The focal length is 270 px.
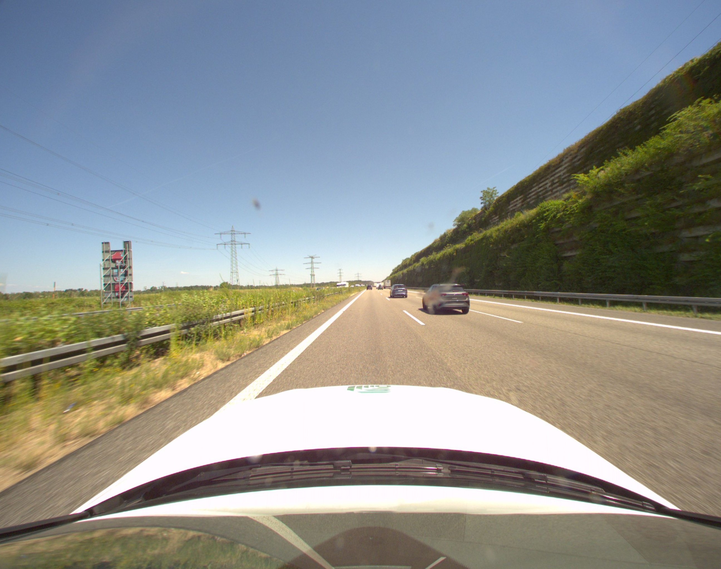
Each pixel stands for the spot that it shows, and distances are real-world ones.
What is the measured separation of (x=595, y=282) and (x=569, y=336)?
1578cm

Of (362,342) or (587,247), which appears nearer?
(362,342)

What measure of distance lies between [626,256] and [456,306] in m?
13.0

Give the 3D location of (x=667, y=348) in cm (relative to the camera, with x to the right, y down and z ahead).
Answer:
(659, 142, 589)

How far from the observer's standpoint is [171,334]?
5.98 metres

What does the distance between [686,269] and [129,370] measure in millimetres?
22156

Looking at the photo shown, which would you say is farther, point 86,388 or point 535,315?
point 535,315

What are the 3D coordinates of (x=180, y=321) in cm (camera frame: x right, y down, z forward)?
(-426, 88, 623)

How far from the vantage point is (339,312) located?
16024 mm

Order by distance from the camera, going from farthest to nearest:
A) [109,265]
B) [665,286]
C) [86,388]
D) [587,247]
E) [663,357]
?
[109,265] > [587,247] > [665,286] > [663,357] > [86,388]

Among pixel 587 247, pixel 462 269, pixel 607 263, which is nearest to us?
pixel 607 263

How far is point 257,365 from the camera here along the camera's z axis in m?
5.30

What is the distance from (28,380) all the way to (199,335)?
4217 millimetres

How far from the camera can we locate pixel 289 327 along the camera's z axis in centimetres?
988

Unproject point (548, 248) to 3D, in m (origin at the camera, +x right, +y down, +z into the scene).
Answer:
(16.68, -3.10, 24.57)

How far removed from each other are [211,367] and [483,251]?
1617 inches

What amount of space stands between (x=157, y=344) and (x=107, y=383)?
2.50m

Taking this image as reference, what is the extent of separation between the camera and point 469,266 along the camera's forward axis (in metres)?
43.0

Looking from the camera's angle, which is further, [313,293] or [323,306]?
[313,293]

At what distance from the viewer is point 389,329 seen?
934 cm

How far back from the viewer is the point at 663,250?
14.9 m

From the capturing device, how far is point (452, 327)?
938 centimetres

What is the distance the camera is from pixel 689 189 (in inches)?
530
